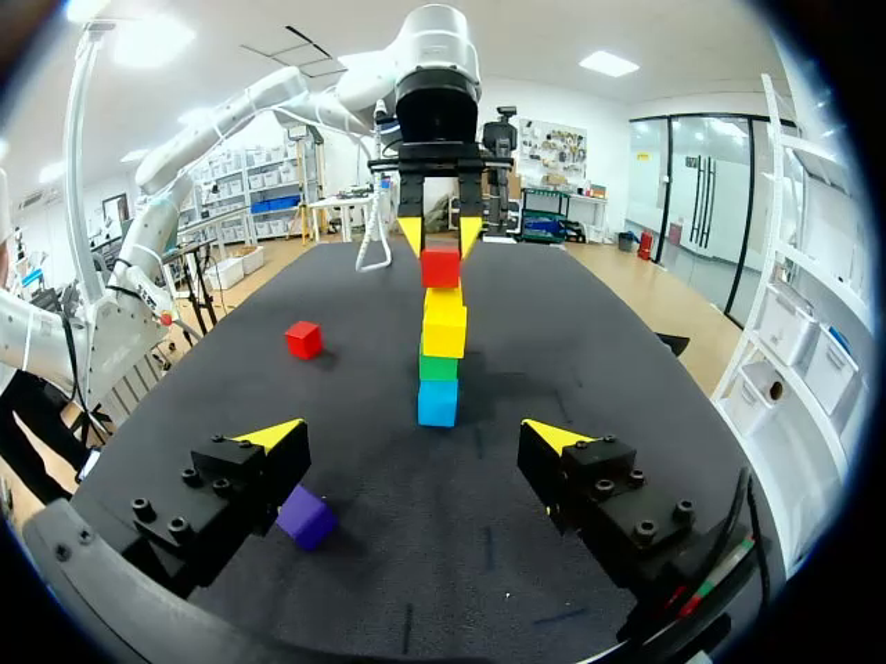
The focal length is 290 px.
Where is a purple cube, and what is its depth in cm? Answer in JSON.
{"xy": [306, 518], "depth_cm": 12.8}
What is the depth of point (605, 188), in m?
3.76
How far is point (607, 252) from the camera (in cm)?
356.1
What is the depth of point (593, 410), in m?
0.23
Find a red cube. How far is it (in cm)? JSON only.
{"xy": [302, 338], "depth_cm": 29.8}
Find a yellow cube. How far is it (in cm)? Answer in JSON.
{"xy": [445, 325], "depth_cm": 20.3}
